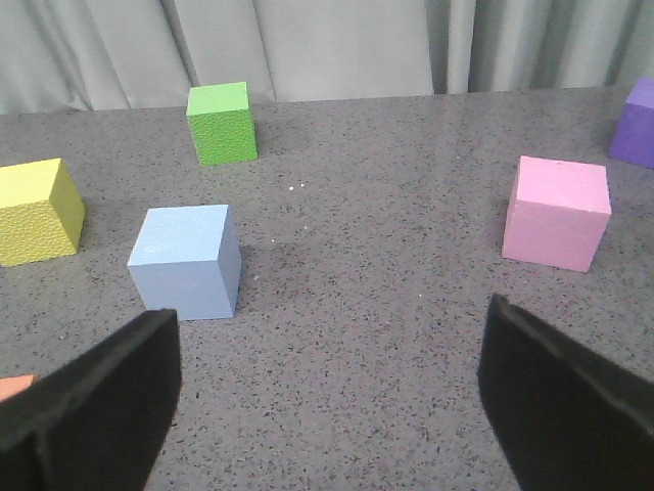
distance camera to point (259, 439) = 0.302 meters.
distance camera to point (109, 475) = 0.077 meters.
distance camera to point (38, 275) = 0.419 meters.
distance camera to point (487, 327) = 0.103 meters.
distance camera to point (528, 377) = 0.089 meters.
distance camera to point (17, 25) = 0.578 meters.
